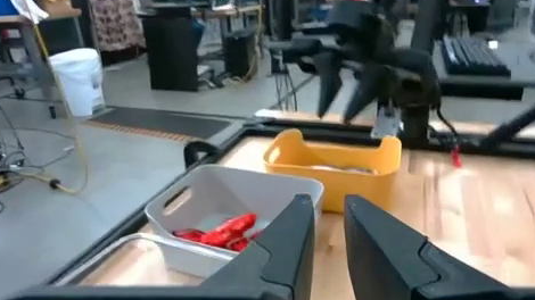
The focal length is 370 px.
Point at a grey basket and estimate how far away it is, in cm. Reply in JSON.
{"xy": [220, 192], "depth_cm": 54.7}
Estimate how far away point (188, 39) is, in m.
4.228
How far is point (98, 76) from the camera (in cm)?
378.7
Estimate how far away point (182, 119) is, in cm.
356.8
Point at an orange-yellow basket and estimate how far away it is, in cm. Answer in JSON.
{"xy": [304, 158], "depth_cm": 66.6}
